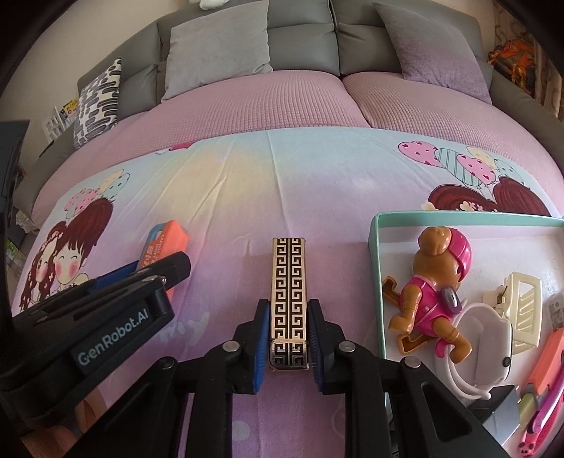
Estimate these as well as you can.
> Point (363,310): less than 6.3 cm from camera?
no
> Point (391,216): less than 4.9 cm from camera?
no
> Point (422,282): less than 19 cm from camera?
yes
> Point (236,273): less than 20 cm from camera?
yes
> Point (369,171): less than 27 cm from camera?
yes
